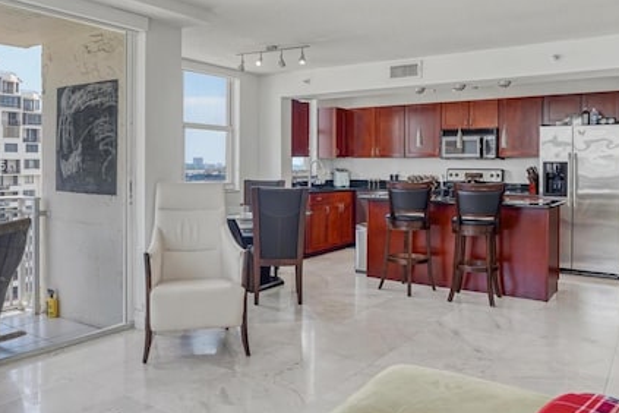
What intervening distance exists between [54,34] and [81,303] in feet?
6.86

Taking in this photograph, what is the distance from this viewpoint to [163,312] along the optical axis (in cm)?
340

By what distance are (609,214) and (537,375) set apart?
11.9 ft

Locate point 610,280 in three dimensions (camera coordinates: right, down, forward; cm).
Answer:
(332, 80, 616)

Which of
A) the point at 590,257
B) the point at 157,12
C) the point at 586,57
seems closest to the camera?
the point at 157,12

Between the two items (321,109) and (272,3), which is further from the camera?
(321,109)

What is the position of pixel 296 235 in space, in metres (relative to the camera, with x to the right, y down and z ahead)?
(-0.12, 0.25, 4.81)

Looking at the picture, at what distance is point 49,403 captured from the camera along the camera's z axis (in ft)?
9.25

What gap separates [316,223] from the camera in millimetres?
7348

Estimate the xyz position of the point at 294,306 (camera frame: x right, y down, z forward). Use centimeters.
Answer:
(-13, 87, 480)

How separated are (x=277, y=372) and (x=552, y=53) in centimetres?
409

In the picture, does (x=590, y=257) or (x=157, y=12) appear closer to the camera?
(x=157, y=12)

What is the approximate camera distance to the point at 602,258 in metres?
6.31

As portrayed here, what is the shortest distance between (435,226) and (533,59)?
6.35 ft

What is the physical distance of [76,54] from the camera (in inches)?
160

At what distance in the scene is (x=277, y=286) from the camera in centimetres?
555

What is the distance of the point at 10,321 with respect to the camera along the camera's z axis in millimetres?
3820

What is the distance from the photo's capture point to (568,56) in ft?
17.1

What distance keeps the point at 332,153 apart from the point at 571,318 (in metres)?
4.30

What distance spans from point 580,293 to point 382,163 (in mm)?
3681

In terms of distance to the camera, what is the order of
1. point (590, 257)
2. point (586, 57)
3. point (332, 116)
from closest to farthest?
point (586, 57), point (590, 257), point (332, 116)

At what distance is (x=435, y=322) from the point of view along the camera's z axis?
4.38m
